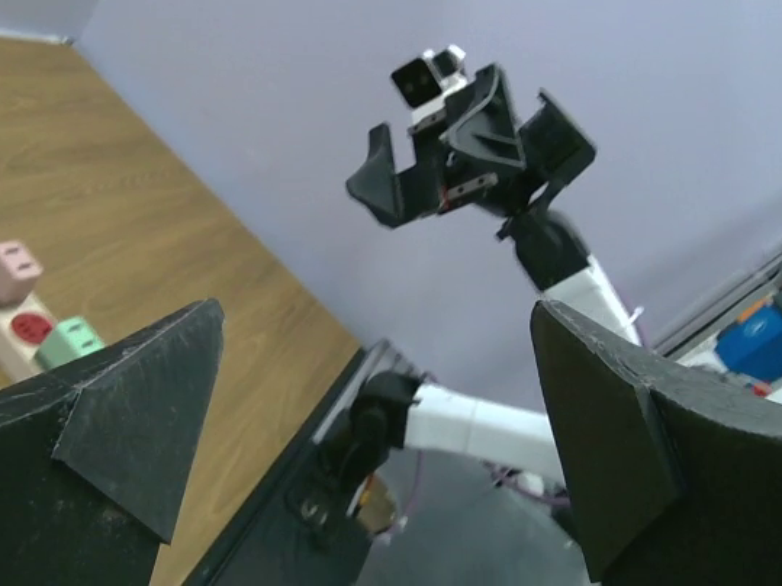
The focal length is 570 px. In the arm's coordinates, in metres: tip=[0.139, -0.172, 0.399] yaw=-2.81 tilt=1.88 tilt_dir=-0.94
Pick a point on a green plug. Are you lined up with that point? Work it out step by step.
Green plug: at (73, 340)
Going straight down, the gripper lands: below the picture
Error right in the picture ≈ -0.061 m
Error up in the picture ≈ 0.252 m
Picture right, in the arm's axes = (cos(yaw), sin(yaw)) = (cos(-2.81), sin(-2.81)) = (-0.946, -0.326)
Picture up, in the arm's axes = (-sin(yaw), cos(yaw)) = (0.326, -0.946)
Move = error right · picture right + error up · picture up = -0.061 · (-0.946, -0.326) + 0.252 · (0.326, -0.946) = (0.140, -0.219) m
New position = tip + move = (0.139, -0.172) + (0.140, -0.219) = (0.279, -0.391) m
Distance to move = √(0.140² + (-0.219)²) = 0.260 m
Lined up (within 0.02 m)? 0.260 ≥ 0.02, so no
